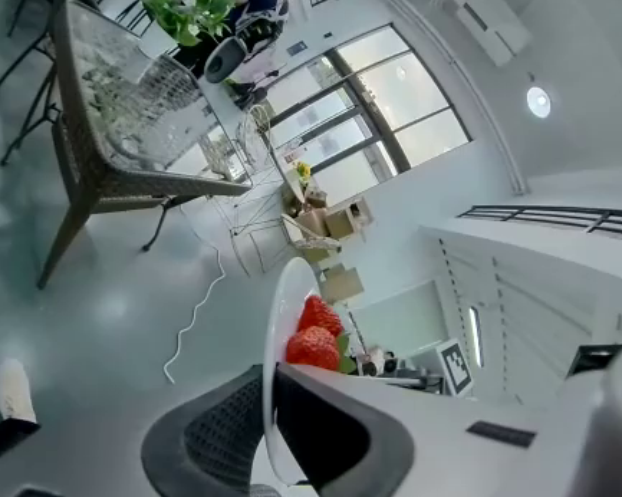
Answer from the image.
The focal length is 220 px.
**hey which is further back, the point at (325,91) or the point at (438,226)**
The point at (325,91) lies farther out.

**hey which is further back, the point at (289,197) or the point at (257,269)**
The point at (289,197) lies farther out.

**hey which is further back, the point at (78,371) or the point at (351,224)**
The point at (351,224) lies farther out.

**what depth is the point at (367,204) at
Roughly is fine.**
Around 424 cm.

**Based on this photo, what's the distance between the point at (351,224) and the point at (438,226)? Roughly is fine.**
Somewhere around 161 cm.

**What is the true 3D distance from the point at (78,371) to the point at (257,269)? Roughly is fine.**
Just about 160 cm.

